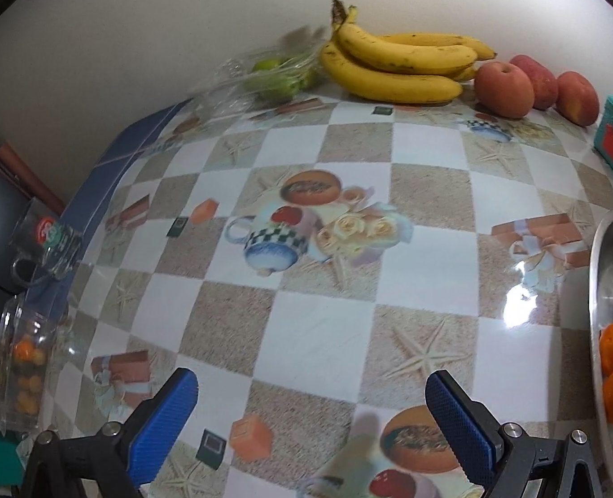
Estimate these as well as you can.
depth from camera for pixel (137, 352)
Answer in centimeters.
About 19.2cm.
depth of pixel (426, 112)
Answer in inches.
9.9in, roughly.
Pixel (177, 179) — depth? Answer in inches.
That's 11.8in.
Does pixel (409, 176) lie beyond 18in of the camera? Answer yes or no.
no
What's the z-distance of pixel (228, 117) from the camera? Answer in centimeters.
I'd say 35.9cm.
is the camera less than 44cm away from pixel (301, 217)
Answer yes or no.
yes
